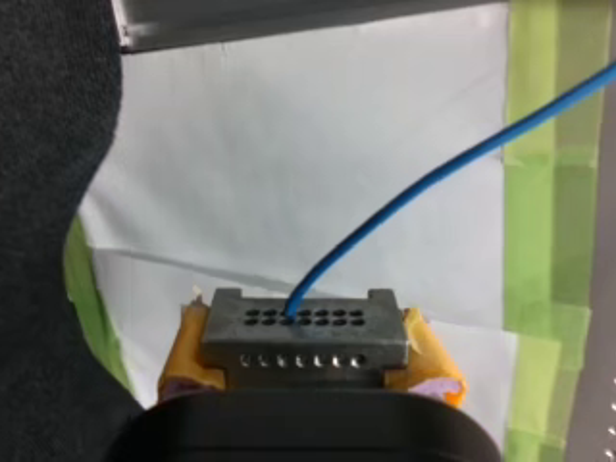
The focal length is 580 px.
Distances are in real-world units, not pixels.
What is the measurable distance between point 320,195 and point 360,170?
0.04 metres

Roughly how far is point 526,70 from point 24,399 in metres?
0.49

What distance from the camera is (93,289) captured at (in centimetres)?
56.7

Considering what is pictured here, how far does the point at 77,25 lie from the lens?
0.42m

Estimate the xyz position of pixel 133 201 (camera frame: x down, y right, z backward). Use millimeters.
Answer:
(-26, -153, -507)

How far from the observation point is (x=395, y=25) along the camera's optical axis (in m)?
0.35

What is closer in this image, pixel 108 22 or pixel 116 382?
pixel 108 22

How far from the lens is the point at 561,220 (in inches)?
13.87

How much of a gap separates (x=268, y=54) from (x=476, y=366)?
0.26 metres

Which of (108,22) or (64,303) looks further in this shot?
(64,303)

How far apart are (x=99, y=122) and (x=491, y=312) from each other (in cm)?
32.9

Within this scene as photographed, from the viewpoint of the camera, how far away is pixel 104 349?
597 mm

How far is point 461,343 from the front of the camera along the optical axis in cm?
41.3

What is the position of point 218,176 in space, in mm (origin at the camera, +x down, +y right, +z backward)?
(-43, -70, -455)

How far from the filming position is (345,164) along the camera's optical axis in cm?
40.1

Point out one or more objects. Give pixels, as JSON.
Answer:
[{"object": "connector", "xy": [305, 333]}]

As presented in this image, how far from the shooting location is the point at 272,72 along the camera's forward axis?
39.6cm

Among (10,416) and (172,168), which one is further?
(10,416)
